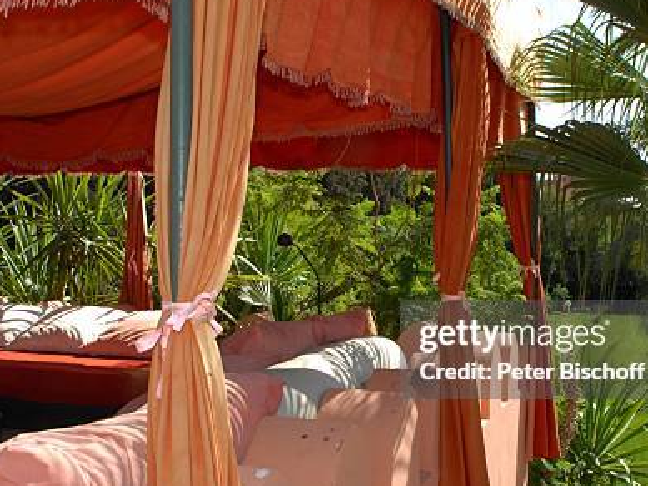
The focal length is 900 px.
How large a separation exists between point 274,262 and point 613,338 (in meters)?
3.08

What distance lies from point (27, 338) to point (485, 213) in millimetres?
4017

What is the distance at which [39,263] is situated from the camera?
8.07 m

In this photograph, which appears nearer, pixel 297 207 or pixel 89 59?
pixel 89 59

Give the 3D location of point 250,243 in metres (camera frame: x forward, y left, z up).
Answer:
(7.80, 0.64, -0.01)

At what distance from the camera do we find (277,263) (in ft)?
25.7

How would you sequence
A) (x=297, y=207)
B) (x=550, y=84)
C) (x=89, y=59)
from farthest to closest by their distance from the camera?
(x=297, y=207) > (x=550, y=84) > (x=89, y=59)

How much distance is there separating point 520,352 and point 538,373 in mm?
164

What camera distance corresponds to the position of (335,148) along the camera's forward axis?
19.8ft

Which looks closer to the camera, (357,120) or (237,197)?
(237,197)

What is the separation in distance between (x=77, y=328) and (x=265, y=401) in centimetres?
380

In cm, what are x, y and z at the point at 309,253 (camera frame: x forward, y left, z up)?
(815, 14, -10)

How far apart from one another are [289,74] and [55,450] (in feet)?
5.25

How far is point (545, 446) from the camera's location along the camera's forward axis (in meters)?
5.46

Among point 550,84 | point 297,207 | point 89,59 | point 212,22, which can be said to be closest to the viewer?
point 212,22

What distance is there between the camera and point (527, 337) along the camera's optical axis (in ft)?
17.9

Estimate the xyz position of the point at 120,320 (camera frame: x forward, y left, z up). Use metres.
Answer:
(6.05, 1.38, -0.52)

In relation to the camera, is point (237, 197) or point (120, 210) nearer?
point (237, 197)

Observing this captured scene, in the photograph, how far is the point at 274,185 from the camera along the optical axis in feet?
27.5

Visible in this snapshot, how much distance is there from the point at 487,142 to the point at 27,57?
2.08 m

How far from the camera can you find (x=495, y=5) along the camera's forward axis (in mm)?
3578

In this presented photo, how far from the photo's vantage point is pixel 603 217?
3.24 metres

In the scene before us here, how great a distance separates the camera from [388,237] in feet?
26.0
